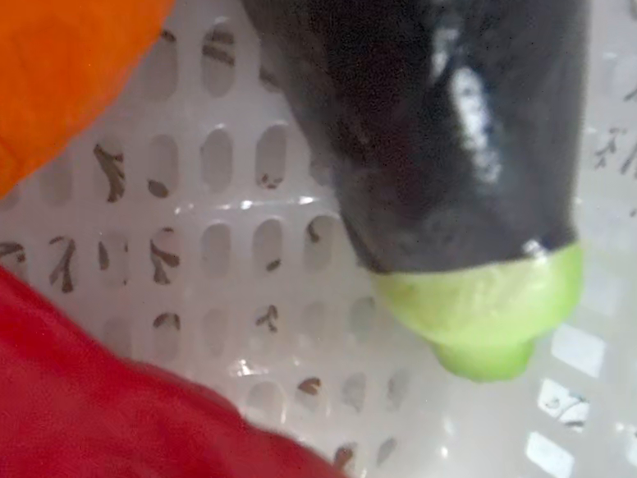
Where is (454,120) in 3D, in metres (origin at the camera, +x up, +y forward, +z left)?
(0.013, 0.075, -0.014)

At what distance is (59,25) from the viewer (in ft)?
0.135

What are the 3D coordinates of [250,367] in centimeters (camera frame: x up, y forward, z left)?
(-2.5, 11.9, 1.4)

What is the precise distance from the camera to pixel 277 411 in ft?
0.412

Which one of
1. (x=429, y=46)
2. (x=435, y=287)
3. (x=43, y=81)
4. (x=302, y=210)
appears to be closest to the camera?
(x=43, y=81)

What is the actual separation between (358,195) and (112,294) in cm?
4.9

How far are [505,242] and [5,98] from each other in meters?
0.066

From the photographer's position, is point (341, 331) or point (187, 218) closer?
point (187, 218)

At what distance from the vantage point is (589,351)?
0.118 m

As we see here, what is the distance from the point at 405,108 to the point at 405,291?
30 mm

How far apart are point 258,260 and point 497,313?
3.9 cm

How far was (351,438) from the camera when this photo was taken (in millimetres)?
135

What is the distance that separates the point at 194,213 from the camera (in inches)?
4.09

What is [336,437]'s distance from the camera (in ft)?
0.437

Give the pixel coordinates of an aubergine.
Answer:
[436,8]

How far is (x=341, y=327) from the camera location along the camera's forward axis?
124 mm

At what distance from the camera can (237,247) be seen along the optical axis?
0.360 feet

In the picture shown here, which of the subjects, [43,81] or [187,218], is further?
[187,218]
